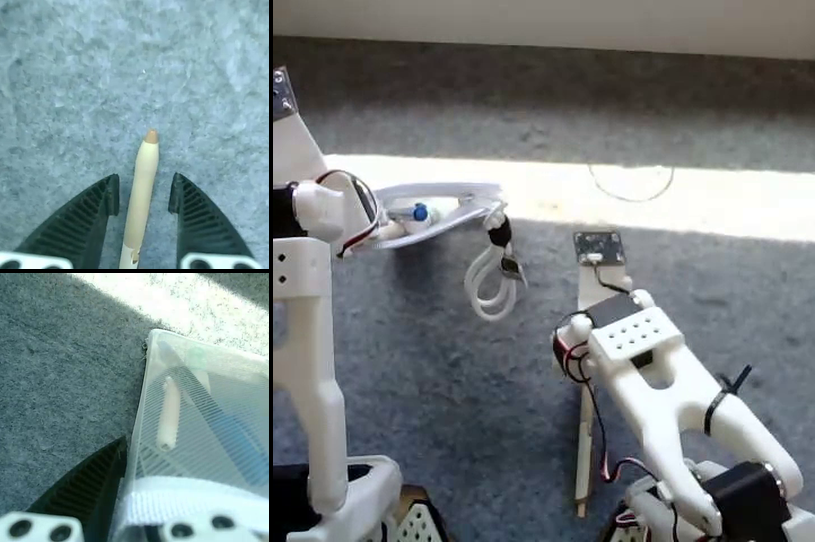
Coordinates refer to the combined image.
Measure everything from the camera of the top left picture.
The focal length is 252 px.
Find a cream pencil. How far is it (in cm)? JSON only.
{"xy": [142, 179], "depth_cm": 12.6}
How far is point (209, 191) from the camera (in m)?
0.14
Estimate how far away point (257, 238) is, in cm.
14.5
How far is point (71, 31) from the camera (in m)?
0.11
